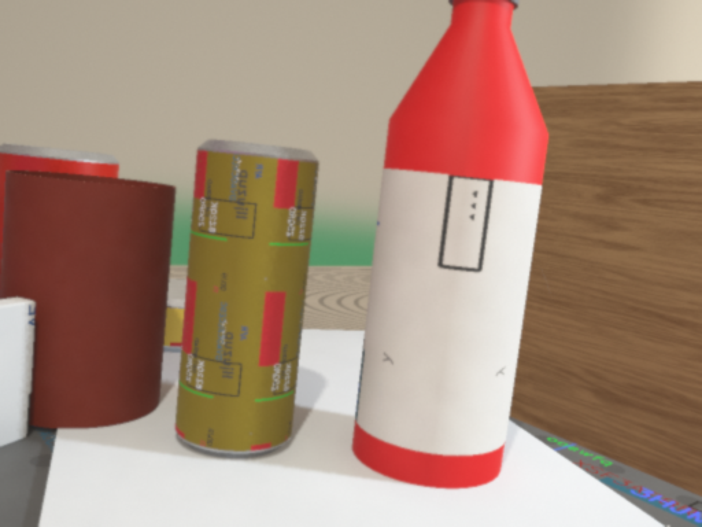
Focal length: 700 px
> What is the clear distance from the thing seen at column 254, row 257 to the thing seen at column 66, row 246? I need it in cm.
2.1
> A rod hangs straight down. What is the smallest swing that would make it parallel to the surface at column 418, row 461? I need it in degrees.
0
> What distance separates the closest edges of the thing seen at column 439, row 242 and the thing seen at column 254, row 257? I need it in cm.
2.8
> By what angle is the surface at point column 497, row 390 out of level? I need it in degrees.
90
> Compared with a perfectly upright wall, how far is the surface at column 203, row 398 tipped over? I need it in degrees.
0
